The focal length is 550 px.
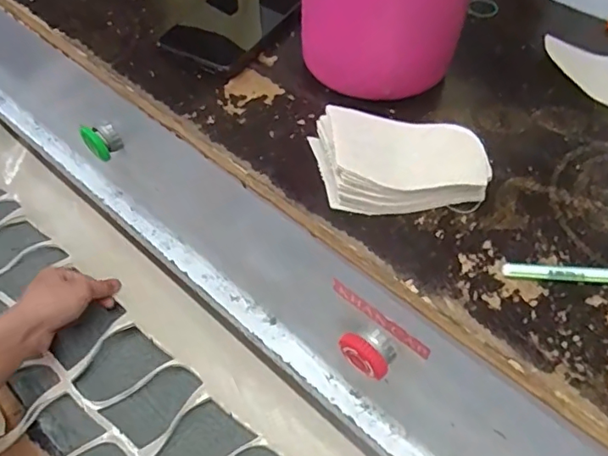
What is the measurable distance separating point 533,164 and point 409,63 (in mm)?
108

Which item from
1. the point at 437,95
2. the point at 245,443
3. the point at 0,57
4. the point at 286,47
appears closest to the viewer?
the point at 437,95

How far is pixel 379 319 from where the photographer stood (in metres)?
0.37

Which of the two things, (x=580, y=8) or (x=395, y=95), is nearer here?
(x=395, y=95)

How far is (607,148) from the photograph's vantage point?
15.31 inches

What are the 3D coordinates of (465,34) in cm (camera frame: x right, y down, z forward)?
(13.6, -16.3, 46.7)

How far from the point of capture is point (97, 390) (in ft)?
2.00

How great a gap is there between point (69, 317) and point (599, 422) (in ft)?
1.67

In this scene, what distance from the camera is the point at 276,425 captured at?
0.58 m

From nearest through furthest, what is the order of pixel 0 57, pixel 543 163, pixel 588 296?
pixel 588 296, pixel 543 163, pixel 0 57

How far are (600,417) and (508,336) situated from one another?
54 mm

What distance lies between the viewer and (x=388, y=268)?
0.32 m

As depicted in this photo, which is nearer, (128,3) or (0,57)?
(128,3)

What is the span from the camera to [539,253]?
333 mm

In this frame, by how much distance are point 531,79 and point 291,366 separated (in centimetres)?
32.3

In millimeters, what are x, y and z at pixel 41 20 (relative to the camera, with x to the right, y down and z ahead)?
(-241, -190, 488)

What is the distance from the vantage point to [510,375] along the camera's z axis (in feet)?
0.96

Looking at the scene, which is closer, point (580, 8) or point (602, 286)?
point (602, 286)

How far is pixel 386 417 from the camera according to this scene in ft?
1.58

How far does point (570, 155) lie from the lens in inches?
15.12

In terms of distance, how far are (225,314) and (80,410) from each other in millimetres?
212

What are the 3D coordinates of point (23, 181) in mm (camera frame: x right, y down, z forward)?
(-427, -70, 808)

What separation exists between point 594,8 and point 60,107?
0.86 metres
